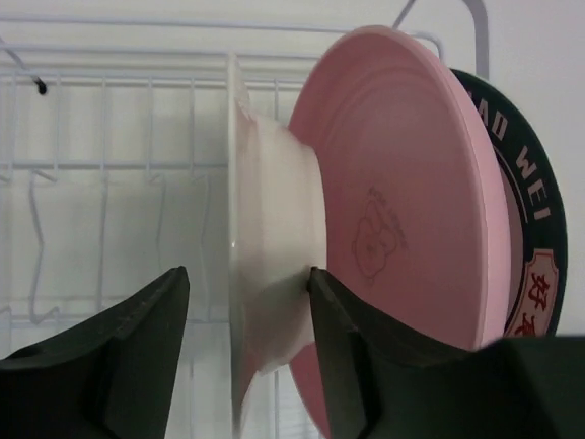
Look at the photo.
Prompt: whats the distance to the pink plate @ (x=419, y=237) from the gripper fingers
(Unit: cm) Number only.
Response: 7

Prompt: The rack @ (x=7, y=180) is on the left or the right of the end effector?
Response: left

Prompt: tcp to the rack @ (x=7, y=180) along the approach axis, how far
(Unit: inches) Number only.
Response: 5

